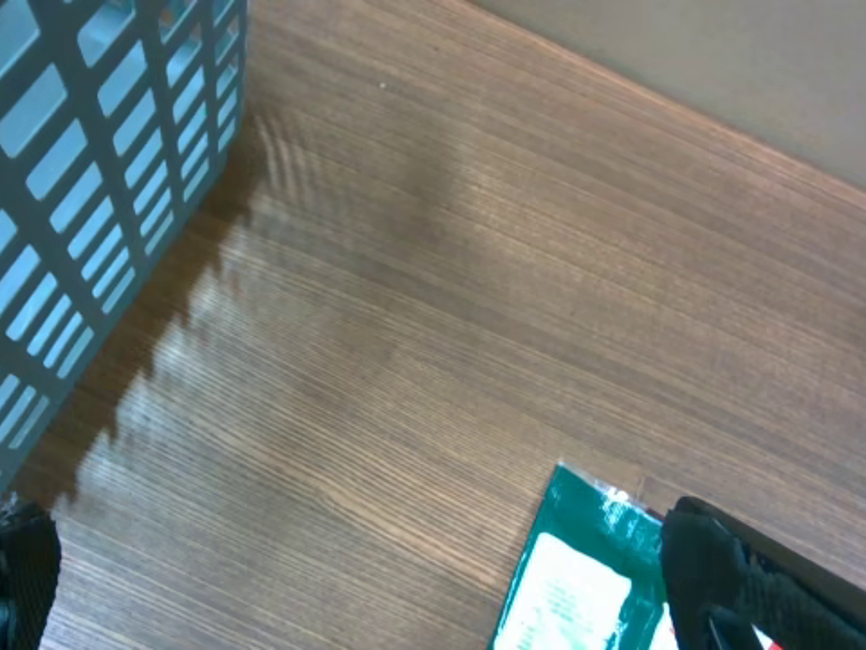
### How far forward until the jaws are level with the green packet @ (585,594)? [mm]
139

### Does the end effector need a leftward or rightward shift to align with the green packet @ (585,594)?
right

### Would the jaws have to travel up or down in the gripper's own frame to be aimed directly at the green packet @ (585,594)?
down

